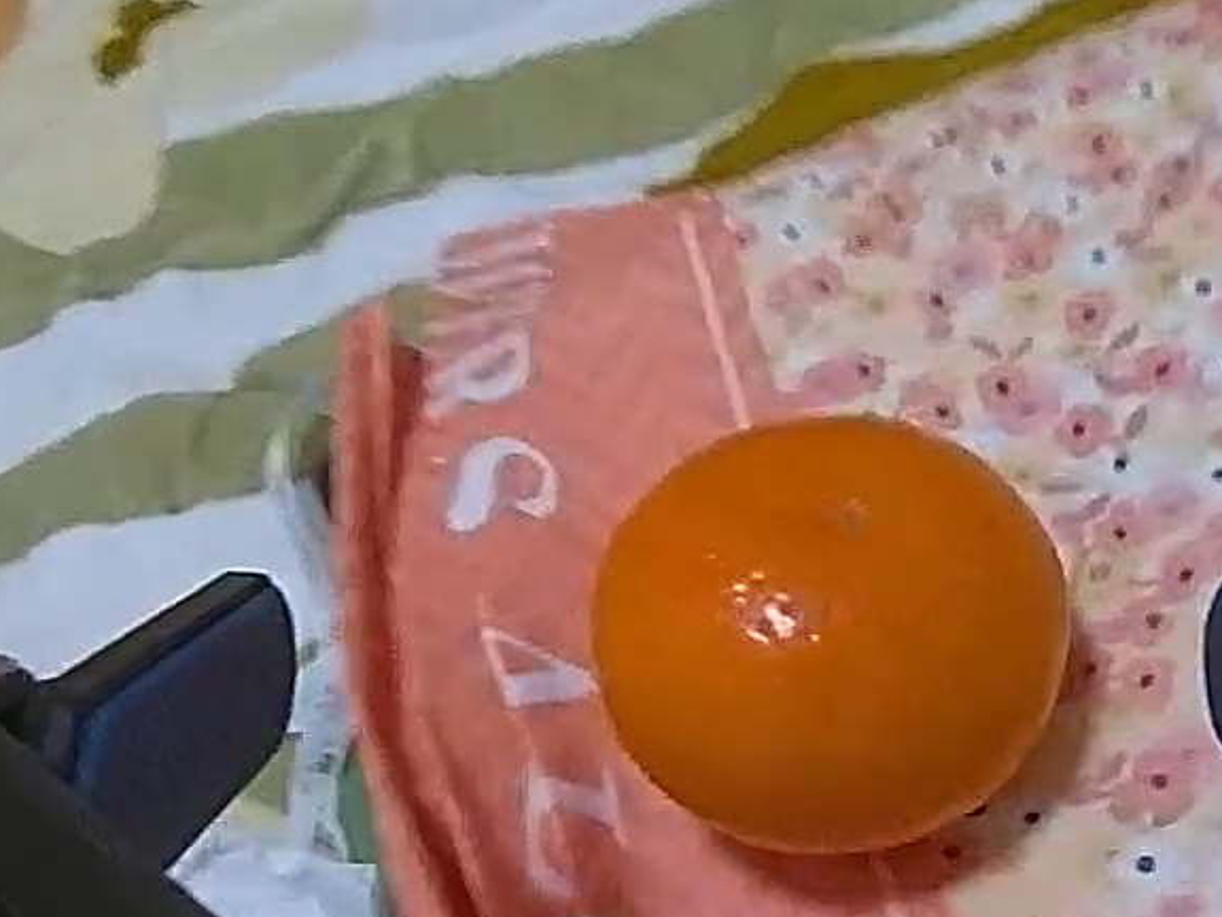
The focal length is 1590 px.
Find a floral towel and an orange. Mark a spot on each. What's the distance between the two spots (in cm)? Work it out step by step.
Floral towel: pixel (1129, 266), depth ≈ 26.3 cm
Orange: pixel (834, 631), depth ≈ 18.9 cm
Gap across the image ≈ 6.9 cm
Depth gap = 26.3 - 18.9 = 7.4 cm
Distance = √(gap across the image² + depth gap²) = √(6.9² + 7.4²) = 10.1 cm
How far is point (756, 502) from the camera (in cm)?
19.9
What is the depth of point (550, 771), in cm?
22.2
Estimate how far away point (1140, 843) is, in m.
0.199
